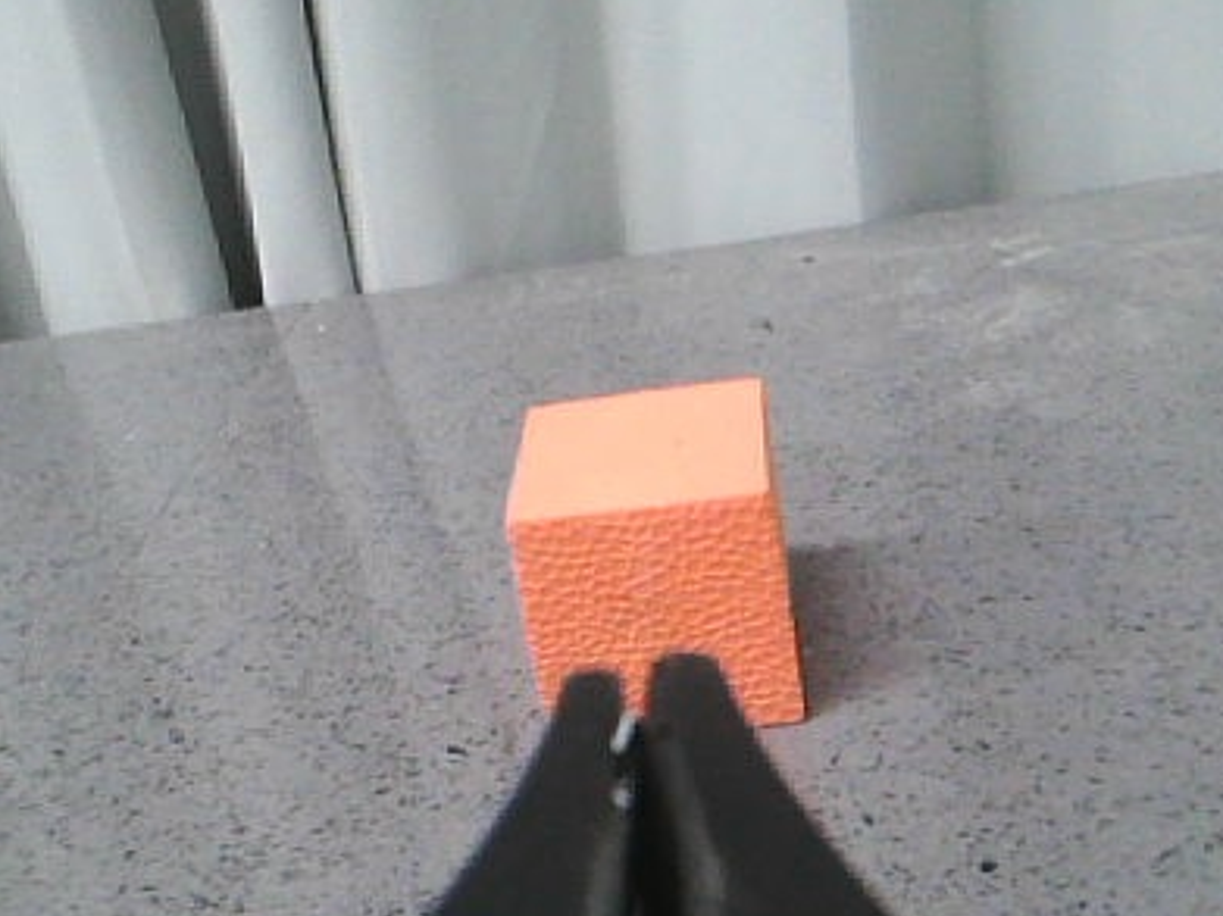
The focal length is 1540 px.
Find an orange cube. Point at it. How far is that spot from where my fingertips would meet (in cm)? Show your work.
Where the fingertips would meet: at (673, 780), depth ≈ 11.7 cm
Orange cube: at (639, 511), depth ≈ 32.8 cm
Forward = object depth − fingertip depth = 32.8 − 11.7 = 21.1 cm
Right of the fingertips ≈ -0.2 cm
Down from the fingertips ≈ 0.1 cm
Straight-line distance = √(forward² + right² + down²) = √(21.1² + (-0.2)² + 0.1²) = 21.1 cm
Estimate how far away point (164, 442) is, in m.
0.57
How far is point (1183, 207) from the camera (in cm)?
63.0
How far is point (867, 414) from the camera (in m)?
0.50
